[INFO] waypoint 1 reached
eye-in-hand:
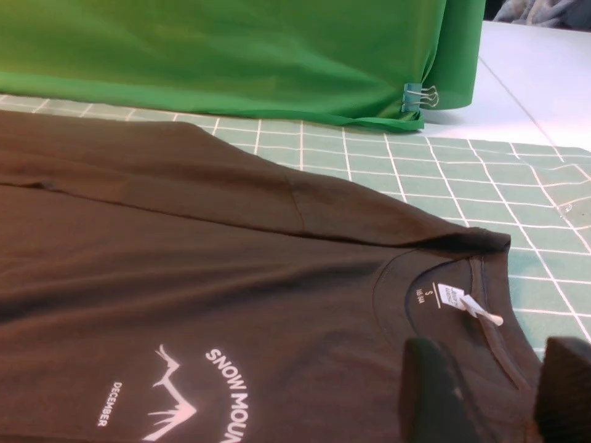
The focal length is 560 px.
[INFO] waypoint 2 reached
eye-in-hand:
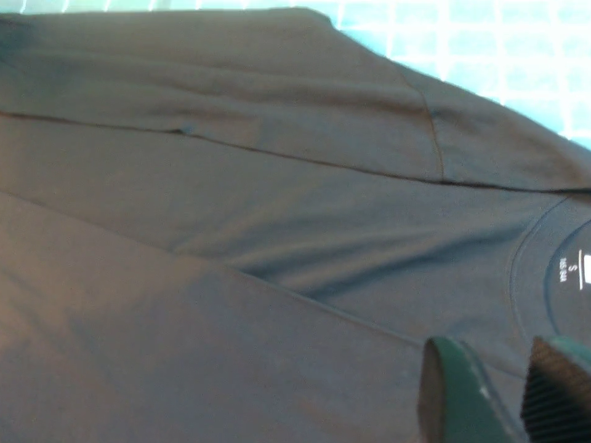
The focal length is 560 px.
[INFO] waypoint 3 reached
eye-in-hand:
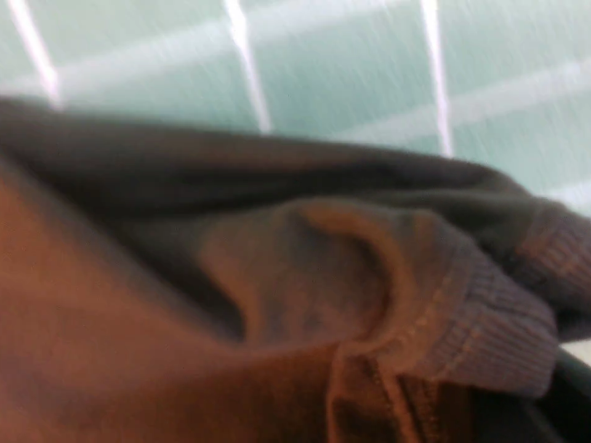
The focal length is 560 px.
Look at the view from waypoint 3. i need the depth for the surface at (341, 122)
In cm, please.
14 cm

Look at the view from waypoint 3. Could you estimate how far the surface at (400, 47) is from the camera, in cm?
13 cm

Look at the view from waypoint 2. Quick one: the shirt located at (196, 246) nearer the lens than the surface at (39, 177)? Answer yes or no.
Yes

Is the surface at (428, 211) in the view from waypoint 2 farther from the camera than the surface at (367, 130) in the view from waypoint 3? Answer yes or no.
Yes

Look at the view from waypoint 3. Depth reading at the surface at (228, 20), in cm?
12 cm

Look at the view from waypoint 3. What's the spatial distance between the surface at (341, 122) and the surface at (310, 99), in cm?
1 cm

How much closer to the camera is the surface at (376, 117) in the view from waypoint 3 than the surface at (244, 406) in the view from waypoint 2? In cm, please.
24 cm

